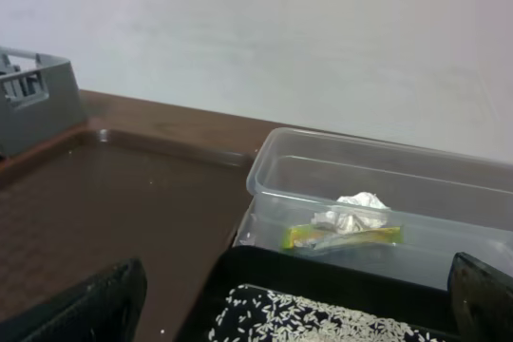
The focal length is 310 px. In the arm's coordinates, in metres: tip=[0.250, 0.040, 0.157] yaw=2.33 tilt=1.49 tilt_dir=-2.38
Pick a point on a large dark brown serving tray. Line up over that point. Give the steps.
Large dark brown serving tray: pixel (115, 196)
Going straight down, the gripper lands: below the image
Error right in the image ≈ -0.202 m
Error up in the image ≈ 0.239 m
Image right, in the arm's axes = (cos(yaw), sin(yaw)) = (cos(2.33), sin(2.33)) = (-0.688, 0.725)
Image up, in the arm's axes = (-sin(yaw), cos(yaw)) = (-0.725, -0.688)
Move = error right × image right + error up × image up = -0.202 × (-0.688, 0.725) + 0.239 × (-0.725, -0.688) = (-0.034, -0.311) m
Goal = tip + move = (0.250, 0.040) + (-0.034, -0.311) = (0.216, -0.271) m
Distance to move = √((-0.034)² + (-0.311)²) = 0.313 m
Lined up to begin with (within 0.02 m)? 0.313 ≥ 0.02, so no
